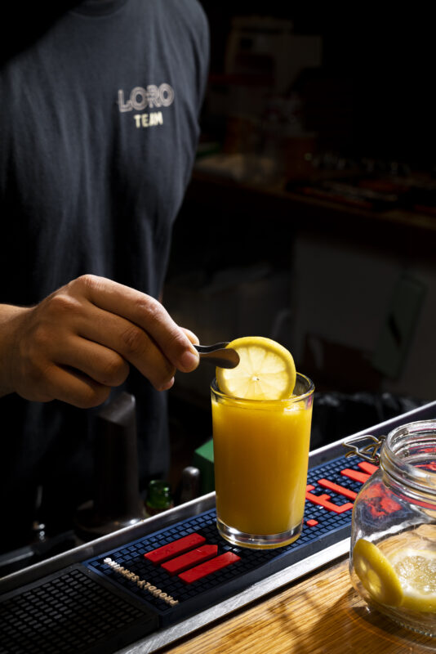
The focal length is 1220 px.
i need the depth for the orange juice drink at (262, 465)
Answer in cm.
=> 90.3 cm
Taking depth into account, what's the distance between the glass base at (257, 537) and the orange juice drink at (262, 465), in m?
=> 0.055 m
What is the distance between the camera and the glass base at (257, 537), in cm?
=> 91.2 cm
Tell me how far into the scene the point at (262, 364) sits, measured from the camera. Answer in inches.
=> 35.5 in
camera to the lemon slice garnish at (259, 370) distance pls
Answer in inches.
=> 35.5 in
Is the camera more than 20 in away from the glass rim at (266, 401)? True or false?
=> true
